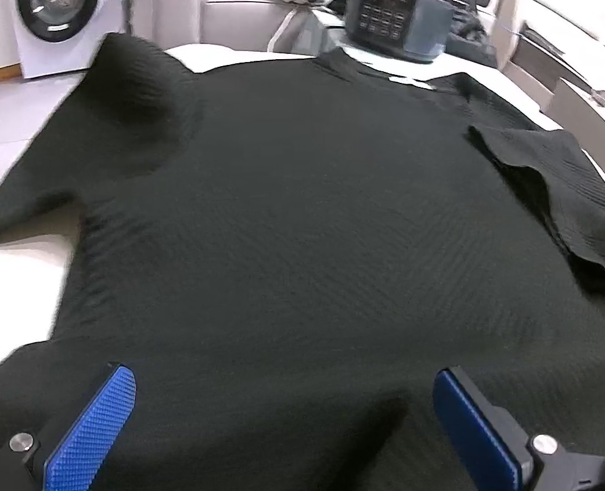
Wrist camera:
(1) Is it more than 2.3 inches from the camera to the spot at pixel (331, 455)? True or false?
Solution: True
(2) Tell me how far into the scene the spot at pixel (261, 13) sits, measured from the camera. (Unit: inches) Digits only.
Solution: 48.4
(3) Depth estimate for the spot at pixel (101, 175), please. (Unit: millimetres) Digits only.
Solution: 210
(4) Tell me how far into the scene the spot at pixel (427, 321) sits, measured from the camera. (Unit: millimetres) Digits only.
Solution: 177
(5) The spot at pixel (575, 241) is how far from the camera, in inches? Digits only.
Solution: 9.6
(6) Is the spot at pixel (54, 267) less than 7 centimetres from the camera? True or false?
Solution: False
